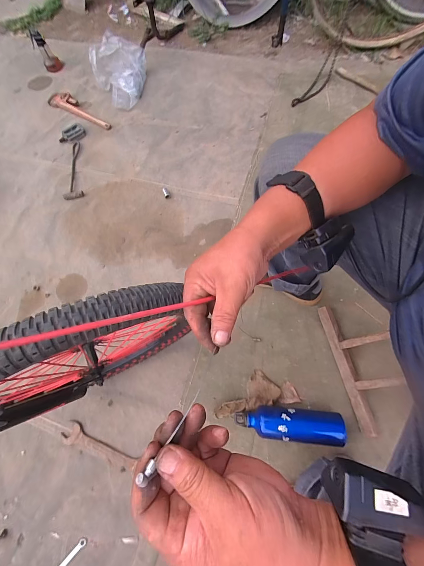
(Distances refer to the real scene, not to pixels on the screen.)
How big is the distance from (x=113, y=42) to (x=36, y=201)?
0.78m

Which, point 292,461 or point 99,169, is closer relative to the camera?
point 292,461

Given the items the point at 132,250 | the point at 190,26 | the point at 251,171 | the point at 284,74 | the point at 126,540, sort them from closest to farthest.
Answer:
the point at 126,540, the point at 132,250, the point at 251,171, the point at 284,74, the point at 190,26

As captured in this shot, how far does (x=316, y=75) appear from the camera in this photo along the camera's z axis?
1.06 m

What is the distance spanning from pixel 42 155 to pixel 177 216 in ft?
2.33

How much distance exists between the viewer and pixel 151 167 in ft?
3.30

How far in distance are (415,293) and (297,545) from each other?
256mm

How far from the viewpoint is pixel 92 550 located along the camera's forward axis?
609mm

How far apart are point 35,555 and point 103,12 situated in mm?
2491

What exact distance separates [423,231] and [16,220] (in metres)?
1.19

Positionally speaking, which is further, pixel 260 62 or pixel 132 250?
pixel 260 62

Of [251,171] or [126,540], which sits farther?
[251,171]

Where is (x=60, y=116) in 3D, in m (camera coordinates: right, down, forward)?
(-0.714, -0.780, 1.143)

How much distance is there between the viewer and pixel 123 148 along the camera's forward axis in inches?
41.62

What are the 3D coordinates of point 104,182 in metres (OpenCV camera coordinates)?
(-0.430, -0.401, 0.990)

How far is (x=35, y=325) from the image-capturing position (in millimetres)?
282

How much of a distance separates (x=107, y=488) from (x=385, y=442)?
68.3 centimetres

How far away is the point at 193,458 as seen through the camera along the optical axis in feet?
0.63

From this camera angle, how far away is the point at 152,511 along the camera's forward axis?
18.5cm

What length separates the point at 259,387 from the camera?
28.22 inches

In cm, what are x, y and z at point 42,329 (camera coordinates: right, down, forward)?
(-19.0, 5.1, 28.0)

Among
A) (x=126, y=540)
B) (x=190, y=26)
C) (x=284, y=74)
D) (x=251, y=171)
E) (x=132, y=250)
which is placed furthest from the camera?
(x=190, y=26)

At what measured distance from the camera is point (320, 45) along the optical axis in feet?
3.53
